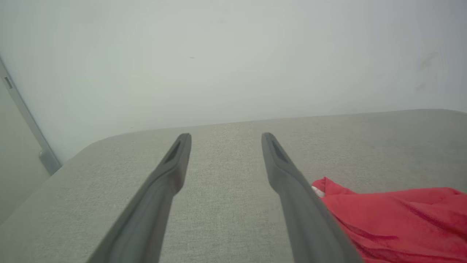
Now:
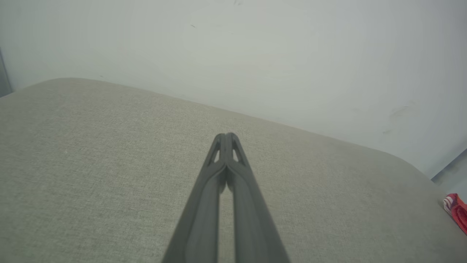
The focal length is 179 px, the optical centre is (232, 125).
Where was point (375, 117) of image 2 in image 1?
[401, 76]
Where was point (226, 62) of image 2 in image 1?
[229, 77]
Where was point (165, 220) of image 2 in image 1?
[213, 245]
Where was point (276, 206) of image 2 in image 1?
hidden
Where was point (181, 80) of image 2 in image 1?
[195, 108]
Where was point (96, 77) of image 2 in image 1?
[123, 130]
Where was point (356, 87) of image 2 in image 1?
[368, 53]
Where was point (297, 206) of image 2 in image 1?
hidden
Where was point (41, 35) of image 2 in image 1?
[70, 111]
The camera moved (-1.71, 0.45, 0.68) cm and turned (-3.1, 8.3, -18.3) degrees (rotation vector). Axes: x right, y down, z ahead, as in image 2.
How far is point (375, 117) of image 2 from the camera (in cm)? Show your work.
In image 1: (401, 76)
Lens distortion: too large to triangulate
Depth ≈ 69.6 cm
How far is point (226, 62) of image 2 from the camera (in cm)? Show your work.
In image 1: (229, 77)
Lens distortion: small
With the camera's turn undone = (229, 77) rotated by (3.1, -8.3, 18.3) degrees = (220, 64)
Parallax in x = 220 - 226 = -6 px, too small to triangulate
Depth ≈ 56.8 cm
